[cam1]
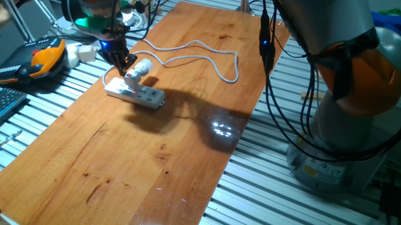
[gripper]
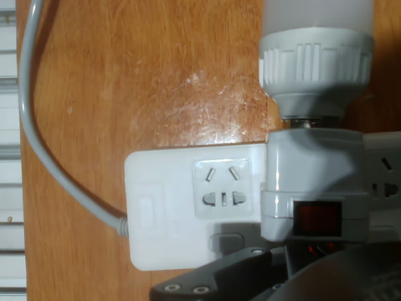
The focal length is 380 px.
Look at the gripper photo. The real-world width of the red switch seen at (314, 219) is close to 1.8 cm.
